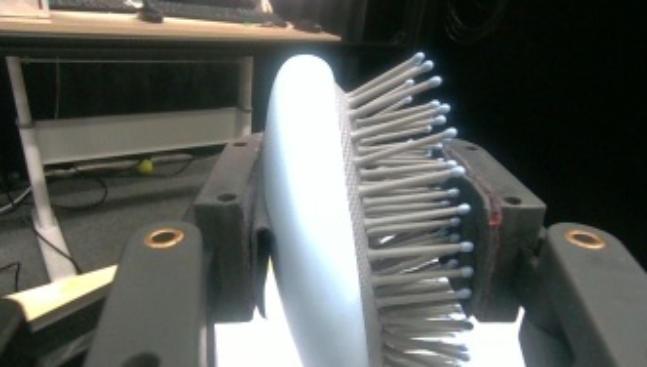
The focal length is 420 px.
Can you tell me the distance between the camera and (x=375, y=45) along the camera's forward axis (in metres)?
1.36

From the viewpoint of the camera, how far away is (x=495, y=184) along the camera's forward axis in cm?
9.3

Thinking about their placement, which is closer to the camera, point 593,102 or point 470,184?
point 470,184

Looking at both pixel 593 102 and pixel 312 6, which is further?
pixel 312 6

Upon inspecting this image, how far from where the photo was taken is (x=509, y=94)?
1270 mm

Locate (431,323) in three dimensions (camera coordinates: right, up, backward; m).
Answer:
(0.025, -0.032, -0.094)

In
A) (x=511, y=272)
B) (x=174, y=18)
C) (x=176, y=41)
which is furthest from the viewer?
(x=174, y=18)

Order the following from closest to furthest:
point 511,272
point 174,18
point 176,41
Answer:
1. point 511,272
2. point 176,41
3. point 174,18

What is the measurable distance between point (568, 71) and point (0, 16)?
4.443ft

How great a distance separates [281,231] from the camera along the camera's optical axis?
0.09 m

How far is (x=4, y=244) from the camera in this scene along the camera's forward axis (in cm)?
142.9

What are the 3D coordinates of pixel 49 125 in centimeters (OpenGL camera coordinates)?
(-90.6, 18.9, -141.5)

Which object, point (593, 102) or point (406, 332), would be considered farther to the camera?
point (593, 102)

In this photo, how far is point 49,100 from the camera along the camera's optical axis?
4.649 ft

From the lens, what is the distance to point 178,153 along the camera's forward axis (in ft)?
6.92

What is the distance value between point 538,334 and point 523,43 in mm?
1331

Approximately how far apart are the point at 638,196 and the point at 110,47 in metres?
1.26

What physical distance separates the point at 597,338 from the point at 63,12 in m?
1.35

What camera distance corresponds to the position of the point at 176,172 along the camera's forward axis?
2055 mm

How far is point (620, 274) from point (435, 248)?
0.03 meters

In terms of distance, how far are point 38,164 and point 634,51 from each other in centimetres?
171.7

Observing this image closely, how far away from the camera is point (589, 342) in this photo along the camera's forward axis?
0.06m

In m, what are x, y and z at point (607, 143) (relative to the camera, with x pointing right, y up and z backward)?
(0.716, 0.100, -1.053)
